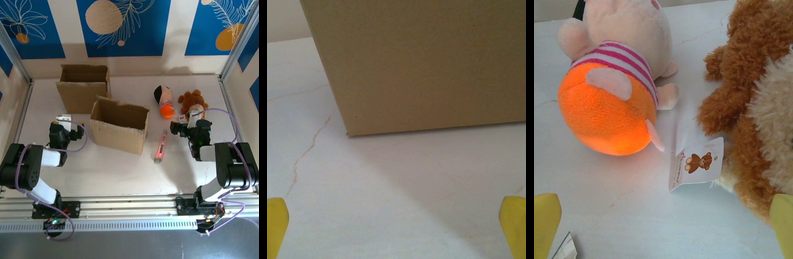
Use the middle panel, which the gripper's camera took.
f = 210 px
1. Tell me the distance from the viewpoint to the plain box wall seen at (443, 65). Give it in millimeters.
Approximately 152 mm.
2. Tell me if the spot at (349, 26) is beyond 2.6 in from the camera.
yes
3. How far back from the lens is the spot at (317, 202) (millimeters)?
The spot at (317, 202) sits about 169 mm away.
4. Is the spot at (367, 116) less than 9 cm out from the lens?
no
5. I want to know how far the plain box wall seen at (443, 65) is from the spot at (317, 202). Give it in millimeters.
approx 144 mm
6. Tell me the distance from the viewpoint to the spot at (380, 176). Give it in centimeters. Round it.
Roughly 18 cm from the viewpoint.
